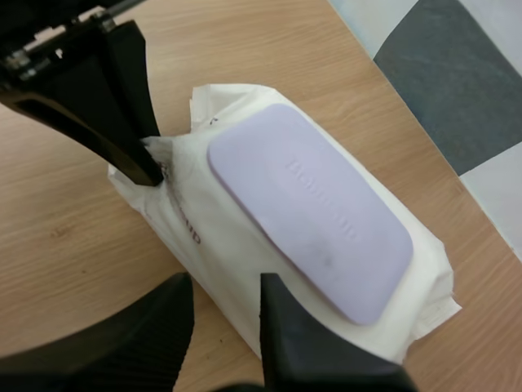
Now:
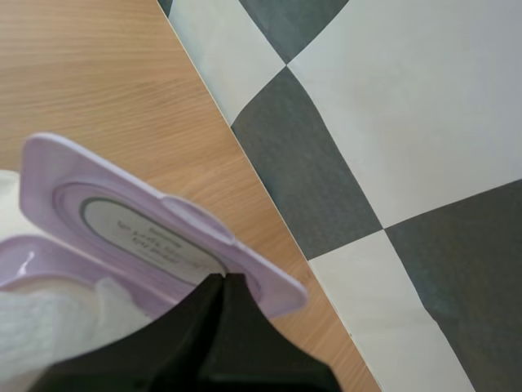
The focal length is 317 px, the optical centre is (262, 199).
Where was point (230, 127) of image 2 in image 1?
[373, 60]
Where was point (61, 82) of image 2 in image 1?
[241, 28]
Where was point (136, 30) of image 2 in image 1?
out of view
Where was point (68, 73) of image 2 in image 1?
[244, 21]
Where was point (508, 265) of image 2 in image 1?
out of view
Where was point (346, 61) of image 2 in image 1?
out of view
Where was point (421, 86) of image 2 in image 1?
out of view
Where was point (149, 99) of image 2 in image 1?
[304, 38]
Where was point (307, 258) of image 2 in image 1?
[458, 173]
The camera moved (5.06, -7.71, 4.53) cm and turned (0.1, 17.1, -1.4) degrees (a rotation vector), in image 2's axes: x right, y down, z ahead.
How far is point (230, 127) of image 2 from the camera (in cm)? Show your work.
Match in image 1: (373, 60)
Lens distortion: small
Corrected for the turn = (373, 60) rotated by (-0.1, -17.1, 1.4) degrees = (277, 70)
Parallax in y = 70 - 127 = -57 px
Pixels from centre = 70 - 199 = -129 px
Depth = (focal length * move down - pixels from centre * move ahead) / parallax = (317 * (-7.71) - (-129) * 4.53) / (-57) = (-2444.07 - (-584.37)) / (-57) = -1859.7 / (-57) = 32.6 cm
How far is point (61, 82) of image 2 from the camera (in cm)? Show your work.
Match in image 1: (241, 28)
Lens distortion: small
Corrected for the turn = (241, 28) rotated by (-0.1, -17.1, 1.4) degrees = (146, 16)
Parallax in x = 146 - 61 = 85 px
Pixels from centre = 146 - 262 = -116 px
Depth = (focal length * move right - pixels from centre * move ahead) / parallax = (317 * 5.06 - (-116) * 4.53) / 85 = (1604.02 - (-525.48)) / 85 = 2129.5 / 85 = 25.1 cm
